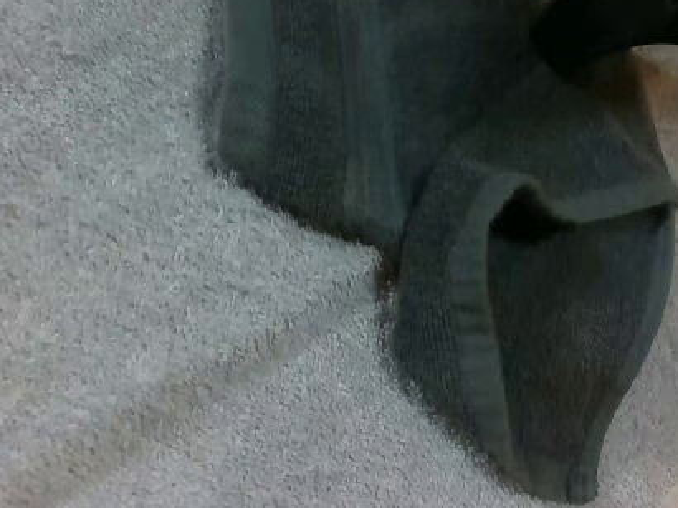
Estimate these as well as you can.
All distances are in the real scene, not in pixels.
Operator: what is distance between pixel (121, 81) and pixel (563, 479)
Reply in plain English.
Robot: Straight line: 20.7 centimetres.
Operator: How far does the camera sit from pixel (518, 60)? Reply in plain English.
Robot: Roughly 41.5 centimetres from the viewpoint.
Operator: Which one is closer to the lens, pixel (293, 349) or pixel (523, 33), in this image? Reply in plain English.
Robot: I'd say pixel (293, 349).
Operator: Work out how far pixel (563, 479) is from the camera's viewpoint. Reply in plain English.
Robot: Roughly 34.6 centimetres.
Operator: Tell me the distance from the viewpoint to pixel (645, 419). Reply in plain English.
Robot: Estimated at 36.8 centimetres.
Operator: Calculate the distance from pixel (523, 33) to pixel (518, 60). Reply in plain English.
Robot: I get 1.3 centimetres.
Operator: Please determine how far apart pixel (235, 331) and pixel (645, 419) are. Reply in plain English.
Robot: Roughly 15.6 centimetres in a straight line.
Operator: Give me the depth of pixel (235, 331). Reply in plain English.
Robot: Estimated at 33.4 centimetres.
